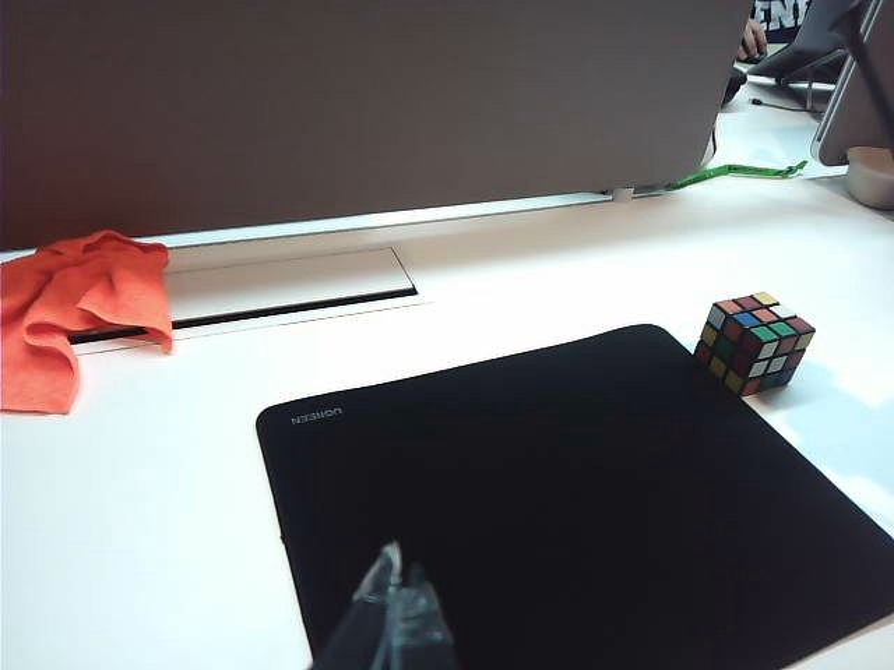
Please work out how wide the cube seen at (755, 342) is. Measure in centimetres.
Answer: 8.1 cm
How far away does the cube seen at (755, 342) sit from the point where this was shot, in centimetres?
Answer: 48.8 cm
